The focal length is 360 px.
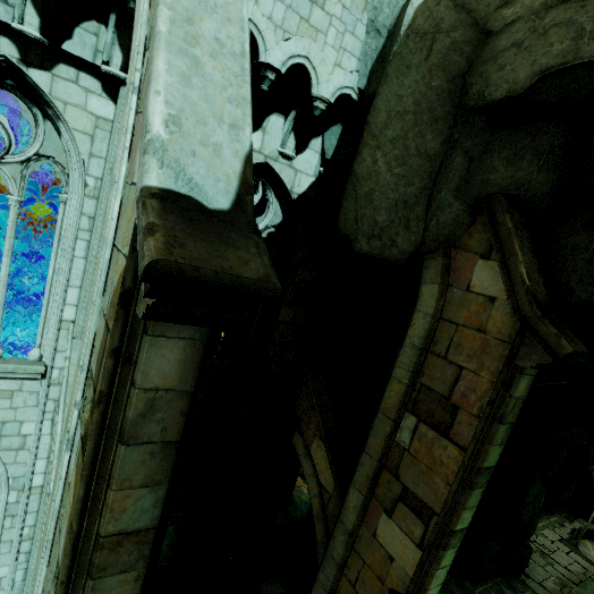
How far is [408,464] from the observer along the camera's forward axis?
707 centimetres

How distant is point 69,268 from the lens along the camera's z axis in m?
6.92

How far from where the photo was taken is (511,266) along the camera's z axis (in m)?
6.11

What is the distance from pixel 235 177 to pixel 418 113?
18.2 ft

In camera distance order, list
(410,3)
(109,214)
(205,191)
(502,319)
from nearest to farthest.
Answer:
1. (205,191)
2. (109,214)
3. (502,319)
4. (410,3)

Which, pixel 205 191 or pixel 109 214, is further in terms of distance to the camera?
pixel 109 214

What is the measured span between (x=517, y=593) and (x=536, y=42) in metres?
20.2

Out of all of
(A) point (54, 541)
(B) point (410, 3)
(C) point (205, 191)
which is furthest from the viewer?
(B) point (410, 3)

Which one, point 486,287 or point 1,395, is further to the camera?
point 1,395

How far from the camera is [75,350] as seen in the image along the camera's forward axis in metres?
6.96

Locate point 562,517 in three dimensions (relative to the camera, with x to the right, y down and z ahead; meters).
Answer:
(16.86, 14.06, 23.02)

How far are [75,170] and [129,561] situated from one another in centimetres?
661

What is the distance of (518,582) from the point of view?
16.2 m

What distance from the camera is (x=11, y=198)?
654 centimetres

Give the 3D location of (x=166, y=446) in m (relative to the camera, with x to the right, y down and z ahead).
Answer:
(-1.07, 1.22, 2.86)

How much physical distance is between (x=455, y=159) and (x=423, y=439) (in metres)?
5.21

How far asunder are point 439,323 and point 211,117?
572cm

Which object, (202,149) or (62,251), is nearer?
(202,149)

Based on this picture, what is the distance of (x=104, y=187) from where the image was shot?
22.1 feet

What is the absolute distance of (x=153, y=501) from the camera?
116 inches

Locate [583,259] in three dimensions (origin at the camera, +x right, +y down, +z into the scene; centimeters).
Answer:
(483, -62, 633)

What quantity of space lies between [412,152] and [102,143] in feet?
19.2

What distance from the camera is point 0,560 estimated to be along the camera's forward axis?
310 inches
